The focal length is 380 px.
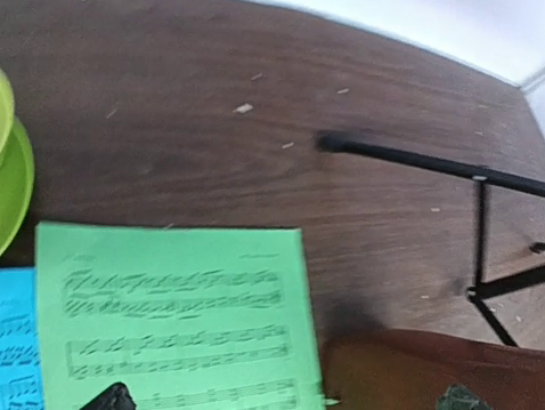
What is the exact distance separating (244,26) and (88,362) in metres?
0.371

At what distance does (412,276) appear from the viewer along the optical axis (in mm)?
374

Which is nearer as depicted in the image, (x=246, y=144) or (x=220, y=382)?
(x=220, y=382)

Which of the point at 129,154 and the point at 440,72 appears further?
the point at 440,72

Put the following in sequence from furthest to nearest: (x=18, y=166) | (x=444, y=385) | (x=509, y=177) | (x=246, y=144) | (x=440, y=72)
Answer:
(x=440, y=72) → (x=246, y=144) → (x=509, y=177) → (x=18, y=166) → (x=444, y=385)

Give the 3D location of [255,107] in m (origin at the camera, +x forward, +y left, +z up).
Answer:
(0.368, 0.016, 0.095)

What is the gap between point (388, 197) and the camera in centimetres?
40.1

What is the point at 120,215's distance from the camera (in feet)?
0.900

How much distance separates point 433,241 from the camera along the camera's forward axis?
1.341 feet

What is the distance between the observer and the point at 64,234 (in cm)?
24.8

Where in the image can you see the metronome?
(456,382)

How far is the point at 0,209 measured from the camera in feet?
0.729

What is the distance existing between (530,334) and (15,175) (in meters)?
0.620

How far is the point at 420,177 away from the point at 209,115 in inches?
10.20

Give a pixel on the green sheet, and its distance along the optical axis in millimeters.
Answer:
(177, 326), 261 millimeters

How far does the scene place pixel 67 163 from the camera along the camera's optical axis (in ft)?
0.882

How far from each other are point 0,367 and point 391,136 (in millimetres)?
449

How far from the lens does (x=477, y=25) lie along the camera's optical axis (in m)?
0.574

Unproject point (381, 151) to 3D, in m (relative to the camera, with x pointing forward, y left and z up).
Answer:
(0.345, -0.101, 0.050)
